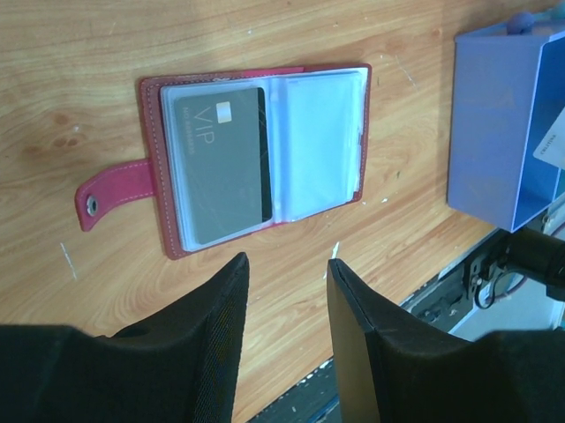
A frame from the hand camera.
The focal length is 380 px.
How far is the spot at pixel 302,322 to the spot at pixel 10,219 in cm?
Roughly 22.5 cm

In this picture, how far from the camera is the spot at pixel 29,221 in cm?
Roughly 18.3 cm

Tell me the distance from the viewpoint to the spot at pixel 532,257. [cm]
Roughly 47.4 cm

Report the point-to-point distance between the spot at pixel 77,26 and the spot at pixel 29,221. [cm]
Roughly 9.2 cm

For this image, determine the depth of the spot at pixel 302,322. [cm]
Roughly 32.5 cm

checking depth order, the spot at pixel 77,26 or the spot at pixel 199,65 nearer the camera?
The spot at pixel 77,26

